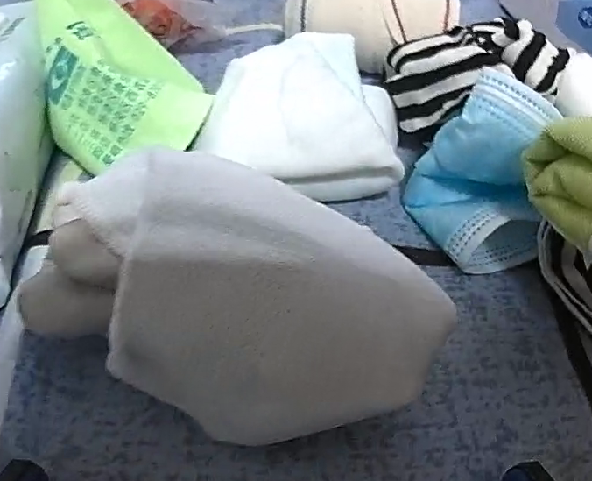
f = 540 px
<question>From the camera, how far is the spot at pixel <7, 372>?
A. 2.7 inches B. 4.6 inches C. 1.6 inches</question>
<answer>B. 4.6 inches</answer>
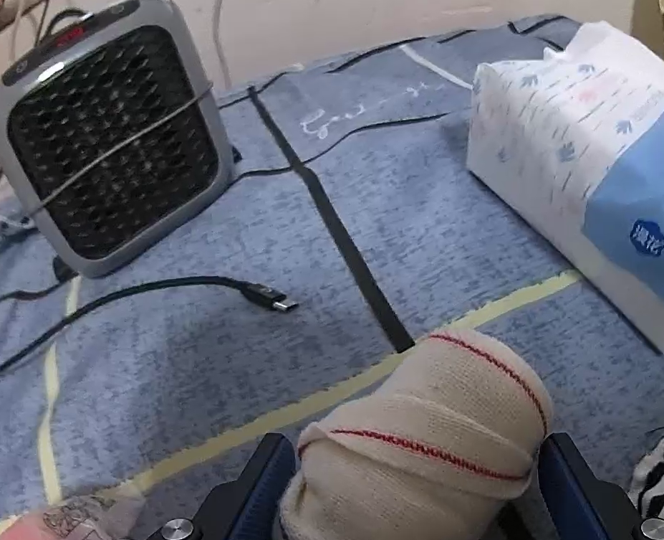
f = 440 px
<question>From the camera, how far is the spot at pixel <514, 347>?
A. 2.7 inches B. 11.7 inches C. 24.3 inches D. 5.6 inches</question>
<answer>D. 5.6 inches</answer>
